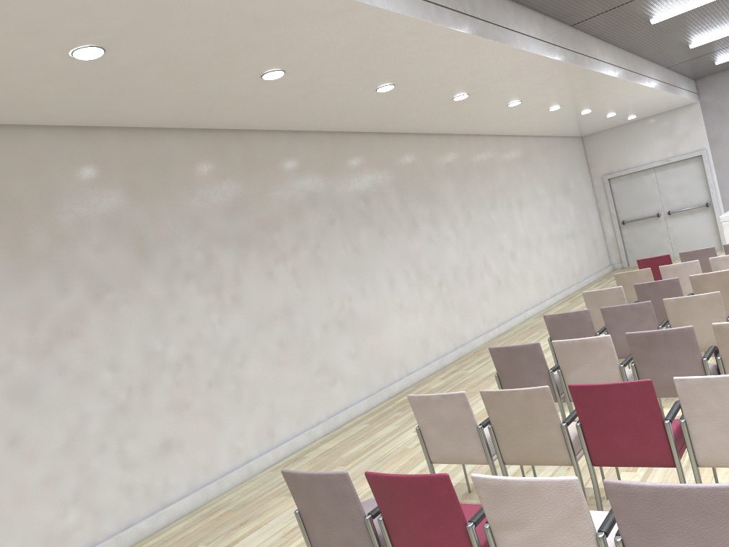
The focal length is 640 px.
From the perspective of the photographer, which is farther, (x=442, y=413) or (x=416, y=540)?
(x=442, y=413)

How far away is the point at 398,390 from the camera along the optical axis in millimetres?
8380

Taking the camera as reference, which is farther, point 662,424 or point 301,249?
point 301,249

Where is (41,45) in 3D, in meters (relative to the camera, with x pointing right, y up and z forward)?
(-1.90, 1.34, 3.76)

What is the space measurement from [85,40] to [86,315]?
7.76 ft

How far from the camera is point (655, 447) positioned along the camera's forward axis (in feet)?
11.2

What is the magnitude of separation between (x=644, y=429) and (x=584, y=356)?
137cm

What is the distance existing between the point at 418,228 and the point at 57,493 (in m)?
6.12

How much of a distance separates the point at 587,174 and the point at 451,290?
815 centimetres

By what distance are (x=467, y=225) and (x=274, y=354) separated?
5037 millimetres

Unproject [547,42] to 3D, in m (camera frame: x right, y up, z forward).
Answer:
(2.03, 2.57, 7.12)

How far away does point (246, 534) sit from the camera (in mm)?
4871

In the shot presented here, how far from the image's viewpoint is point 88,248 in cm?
541

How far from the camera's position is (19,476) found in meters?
4.68

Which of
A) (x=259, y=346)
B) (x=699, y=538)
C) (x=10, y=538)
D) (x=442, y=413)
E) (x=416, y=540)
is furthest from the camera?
(x=259, y=346)

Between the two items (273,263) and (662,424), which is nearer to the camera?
(662,424)

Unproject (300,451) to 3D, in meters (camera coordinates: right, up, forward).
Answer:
(-0.67, -1.88, 6.76)

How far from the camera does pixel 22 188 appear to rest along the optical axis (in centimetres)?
506

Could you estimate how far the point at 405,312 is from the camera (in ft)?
29.2

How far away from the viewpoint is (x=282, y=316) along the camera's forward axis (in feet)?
23.1

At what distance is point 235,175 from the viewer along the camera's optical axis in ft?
22.5

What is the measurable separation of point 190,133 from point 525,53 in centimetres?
353

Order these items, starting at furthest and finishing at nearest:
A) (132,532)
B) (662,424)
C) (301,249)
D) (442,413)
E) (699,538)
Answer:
(301,249) → (132,532) → (442,413) → (662,424) → (699,538)
